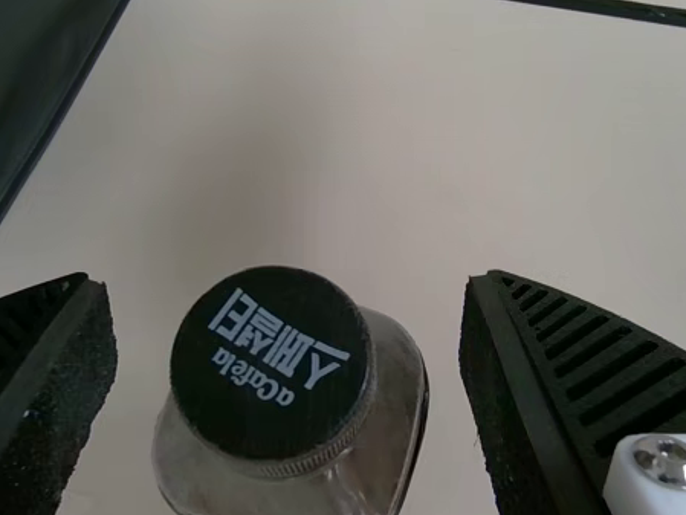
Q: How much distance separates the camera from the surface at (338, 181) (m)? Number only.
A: 0.321
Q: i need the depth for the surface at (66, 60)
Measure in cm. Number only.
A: 33.3
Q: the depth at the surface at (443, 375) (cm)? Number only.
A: 27.7
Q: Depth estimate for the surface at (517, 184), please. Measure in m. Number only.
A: 0.321
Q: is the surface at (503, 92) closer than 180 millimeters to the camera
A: No
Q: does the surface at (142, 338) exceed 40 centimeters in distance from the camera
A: No
